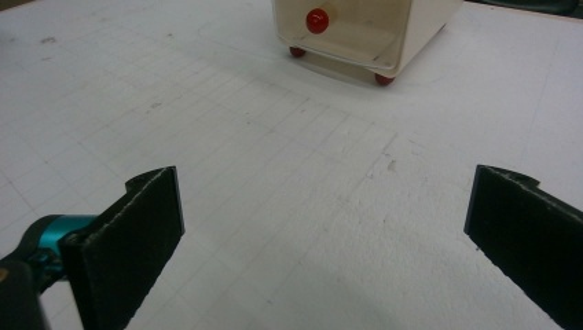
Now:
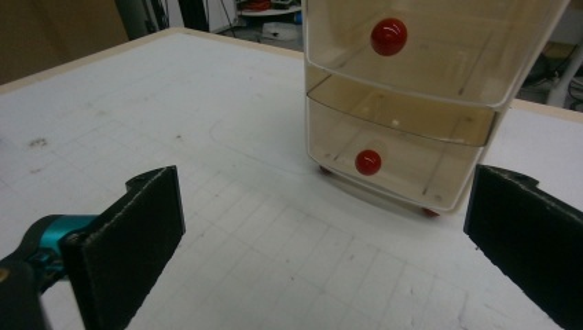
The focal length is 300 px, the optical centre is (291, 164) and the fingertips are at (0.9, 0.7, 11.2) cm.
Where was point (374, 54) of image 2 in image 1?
out of view
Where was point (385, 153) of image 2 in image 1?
[334, 15]
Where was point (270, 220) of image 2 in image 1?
[238, 88]
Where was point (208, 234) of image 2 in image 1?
[184, 96]
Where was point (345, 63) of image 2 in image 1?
out of view
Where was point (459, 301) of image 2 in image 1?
[388, 138]
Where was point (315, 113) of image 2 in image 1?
out of view
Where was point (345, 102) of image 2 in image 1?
out of view
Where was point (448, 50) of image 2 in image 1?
out of view
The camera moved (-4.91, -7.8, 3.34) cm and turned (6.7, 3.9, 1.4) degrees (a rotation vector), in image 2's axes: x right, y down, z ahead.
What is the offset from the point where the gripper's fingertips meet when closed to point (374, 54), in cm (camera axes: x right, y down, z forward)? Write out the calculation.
Same point in image 1: out of view, so can't triangulate
Depth by eye ≈ 17.2 cm
Right of the camera = (x − centre x) × depth ÷ focal length = (374 − 291) × 17.2 ÷ 300 = 4.8 cm
Down from the camera = (y − centre y) × depth ÷ focal length = (54 − 164) × 17.2 ÷ 300 = -6.3 cm
Offset = (right, down, depth) − fingertips = (4.8, -6.3, 17.2) − (0.9, 0.7, 11.2) = (3.9, -7.0, 6.0) cm
Is that point where the fingertips would close? no
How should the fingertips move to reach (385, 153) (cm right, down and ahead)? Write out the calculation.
Same point in image 1: (334, 15)
Lens distortion: small
Corrected for the turn = (334, 15) rotated by (-6.7, -3.9, -1.4) degrees = (309, 57)
Shift in y = 57 − 153 = -96 px
Pixels from centre = 57 − 164 = -107 px
Depth = (focal length × move down − pixels from centre × move ahead) ÷ shift = (300 × (-7.8) − (-107) × 3.34) ÷ (-96) = (-2340 − (-357.38)) ÷ (-96) = -1982.62 ÷ (-96) = 20.7 cm
Right of the camera = (x − centre x) × depth ÷ focal length = (385 − 291) × 20.7 ÷ 300 = 6.5 cm
Down from the camera = (y − centre y) × depth ÷ focal length = (153 − 164) × 20.7 ÷ 300 = -0.8 cm
Offset = (right, down, depth) − fingertips = (6.5, -0.8, 20.7) − (0.9, 0.7, 11.2) = (5.6, -1.5, 9.5) cm
Is that point where the fingertips would close? no
